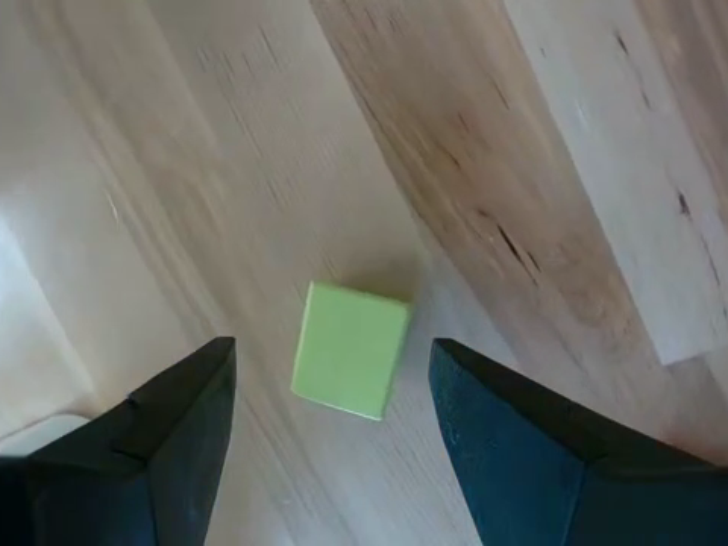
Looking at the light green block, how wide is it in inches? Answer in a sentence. Width-wise, the light green block comes in at 1.1in.
